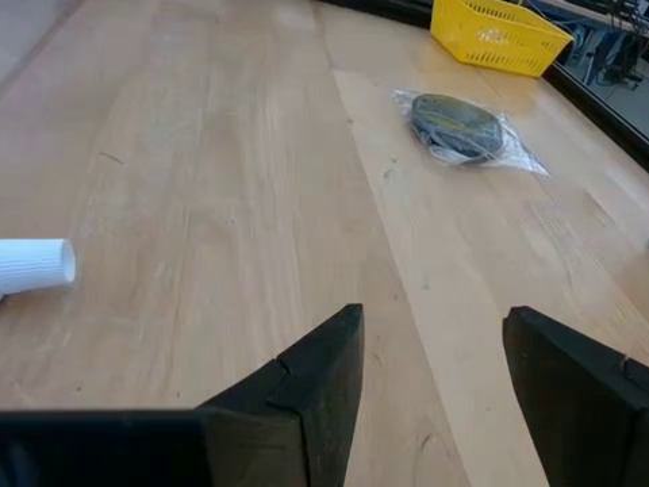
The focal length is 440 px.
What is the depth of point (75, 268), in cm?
16.1
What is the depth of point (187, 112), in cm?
26.2
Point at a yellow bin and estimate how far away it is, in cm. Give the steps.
Position in the image: (494, 35)
Endpoints: (432, 21), (563, 48)
Size in pixels = √((563 − 432)² + (48 − 21)²) = 134 px
True size ≈ 16.4 cm
Distance = focal length × true size ÷ size in pixels = 440 × 16.4 ÷ 134 = 53.9 cm
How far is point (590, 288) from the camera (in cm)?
25.4
